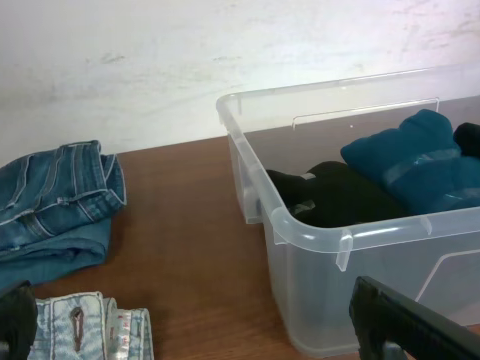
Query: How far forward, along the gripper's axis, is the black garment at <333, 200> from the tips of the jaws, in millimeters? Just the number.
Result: 199
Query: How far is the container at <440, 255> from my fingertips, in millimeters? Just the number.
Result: 172
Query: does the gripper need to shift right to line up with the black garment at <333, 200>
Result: yes
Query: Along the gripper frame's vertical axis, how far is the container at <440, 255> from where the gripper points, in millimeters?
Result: down 50
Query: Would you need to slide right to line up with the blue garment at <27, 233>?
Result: no
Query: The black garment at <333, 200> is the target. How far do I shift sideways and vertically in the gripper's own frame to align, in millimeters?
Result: right 131; down 81
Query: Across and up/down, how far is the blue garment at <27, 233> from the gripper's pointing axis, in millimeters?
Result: left 178; down 128
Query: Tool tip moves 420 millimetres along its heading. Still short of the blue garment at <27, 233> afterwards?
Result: no
